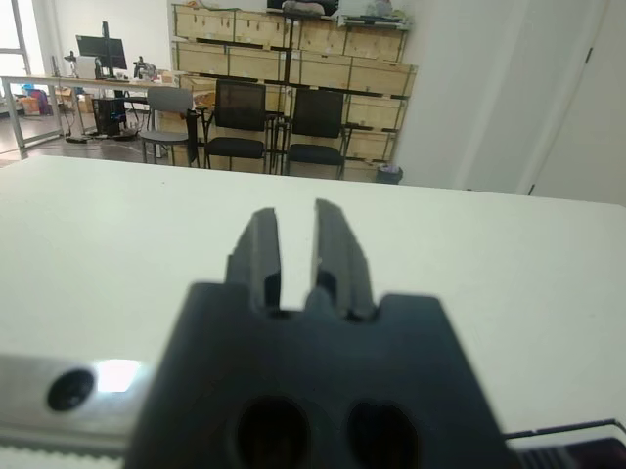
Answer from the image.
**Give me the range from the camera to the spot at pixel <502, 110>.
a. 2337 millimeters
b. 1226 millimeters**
a.

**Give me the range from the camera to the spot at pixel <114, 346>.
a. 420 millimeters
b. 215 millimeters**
b.

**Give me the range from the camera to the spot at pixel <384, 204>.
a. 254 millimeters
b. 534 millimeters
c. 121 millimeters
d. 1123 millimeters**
b.

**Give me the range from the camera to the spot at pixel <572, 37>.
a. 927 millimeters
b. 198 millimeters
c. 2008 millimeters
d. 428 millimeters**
c.

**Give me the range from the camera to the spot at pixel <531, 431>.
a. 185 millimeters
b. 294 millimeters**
a.

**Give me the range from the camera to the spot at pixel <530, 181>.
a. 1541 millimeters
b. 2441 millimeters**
b.

